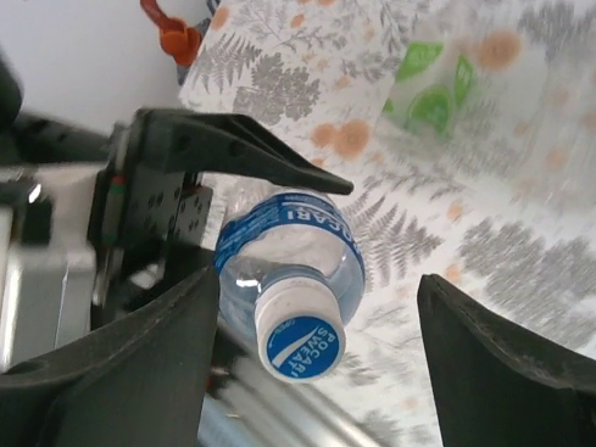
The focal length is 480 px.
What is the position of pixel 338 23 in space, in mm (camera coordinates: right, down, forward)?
(50, -249, 591)

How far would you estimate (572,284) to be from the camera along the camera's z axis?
36.2 cm

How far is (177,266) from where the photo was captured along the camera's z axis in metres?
0.265

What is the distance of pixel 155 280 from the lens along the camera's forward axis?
24.2 cm

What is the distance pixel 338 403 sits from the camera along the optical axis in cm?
46.7

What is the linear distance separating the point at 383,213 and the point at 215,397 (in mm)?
296

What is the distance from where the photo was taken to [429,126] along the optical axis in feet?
1.393

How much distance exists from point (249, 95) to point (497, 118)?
1.154 ft

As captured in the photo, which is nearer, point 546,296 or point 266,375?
point 546,296

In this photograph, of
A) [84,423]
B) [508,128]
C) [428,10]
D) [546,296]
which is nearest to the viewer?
[84,423]

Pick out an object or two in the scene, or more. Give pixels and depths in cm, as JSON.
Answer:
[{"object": "white cap", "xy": [301, 329], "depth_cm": 15.5}]

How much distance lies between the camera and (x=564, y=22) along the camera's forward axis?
41.2cm

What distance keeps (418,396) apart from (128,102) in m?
0.643

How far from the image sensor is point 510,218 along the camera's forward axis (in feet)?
1.324

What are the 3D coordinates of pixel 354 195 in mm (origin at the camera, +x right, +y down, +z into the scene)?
(61, -30, 513)

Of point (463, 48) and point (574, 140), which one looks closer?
point (574, 140)

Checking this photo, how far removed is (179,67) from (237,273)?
729 mm

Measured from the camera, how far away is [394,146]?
49.6 centimetres
